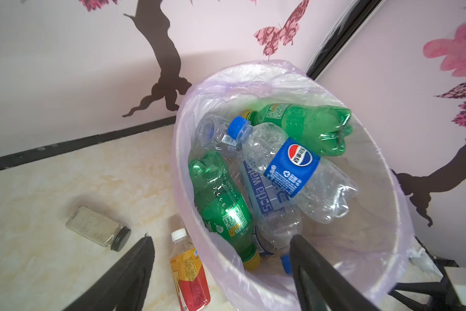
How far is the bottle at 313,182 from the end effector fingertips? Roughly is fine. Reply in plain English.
The distance separating the bottle at 313,182 from the fingertips is 147 mm.
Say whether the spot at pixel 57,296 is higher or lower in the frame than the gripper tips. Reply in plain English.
The spot at pixel 57,296 is lower in the frame.
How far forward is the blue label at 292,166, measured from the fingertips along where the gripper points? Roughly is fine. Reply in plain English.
Along the gripper's pointing direction, the blue label at 292,166 lies ahead of the fingertips by 107 mm.
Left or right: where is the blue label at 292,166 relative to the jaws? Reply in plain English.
Relative to my fingers, the blue label at 292,166 is on my right.
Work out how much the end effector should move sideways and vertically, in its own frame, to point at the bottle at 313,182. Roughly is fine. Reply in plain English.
The sideways and vertical offset from the gripper's axis to the bottle at 313,182 is 106 mm to the right and 31 mm down.
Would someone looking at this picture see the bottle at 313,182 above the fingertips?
Yes.
